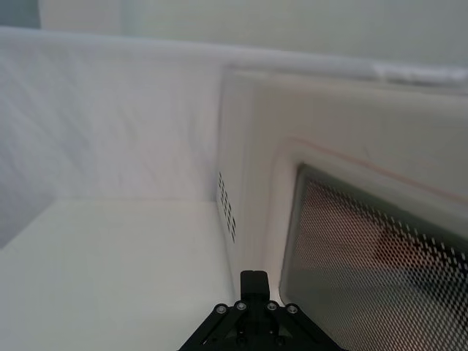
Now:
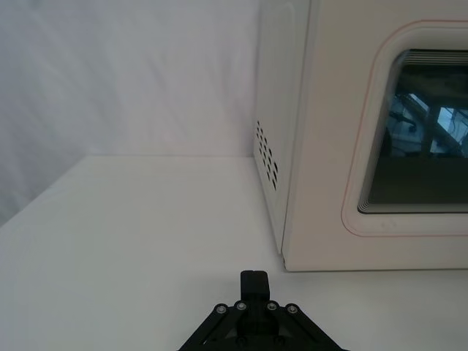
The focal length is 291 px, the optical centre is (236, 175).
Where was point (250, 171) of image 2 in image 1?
[213, 216]
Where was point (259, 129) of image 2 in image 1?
[221, 181]
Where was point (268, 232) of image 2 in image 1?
[228, 276]
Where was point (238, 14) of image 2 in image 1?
[205, 81]
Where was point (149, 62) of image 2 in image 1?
[123, 117]
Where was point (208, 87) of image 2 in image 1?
[177, 140]
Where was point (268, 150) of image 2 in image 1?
[228, 203]
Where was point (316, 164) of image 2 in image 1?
[263, 229]
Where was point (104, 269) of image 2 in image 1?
[77, 318]
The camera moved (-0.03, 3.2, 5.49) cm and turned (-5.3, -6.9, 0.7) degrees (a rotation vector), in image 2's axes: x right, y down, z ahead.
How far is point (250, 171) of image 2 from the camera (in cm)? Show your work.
In image 1: (213, 216)
Lens distortion: small
With the camera's turn undone = (213, 216) rotated by (5.3, 6.9, -0.7) degrees = (249, 189)
Disparity in y = 189 − 171 = 18 px
Pixels from centre = 189 − 175 = 14 px
Depth = (focal length × move down − pixels from centre × move ahead) ÷ disparity = (291 × 3.2 − 14 × 5.49) ÷ 18 = (931.2 − 76.86) ÷ 18 = 854.34 ÷ 18 = 47.5 cm
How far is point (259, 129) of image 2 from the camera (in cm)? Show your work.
In image 1: (221, 181)
Lens distortion: small
With the camera's turn undone = (221, 181) rotated by (5.3, 6.9, -0.7) degrees = (256, 154)
Disparity in y = 154 − 129 = 25 px
Pixels from centre = 154 − 175 = -21 px
Depth = (focal length × move down − pixels from centre × move ahead) ÷ disparity = (291 × 3.2 − (-21) × 5.49) ÷ 25 = (931.2 − (-115.29)) ÷ 25 = 1046.49 ÷ 25 = 41.9 cm
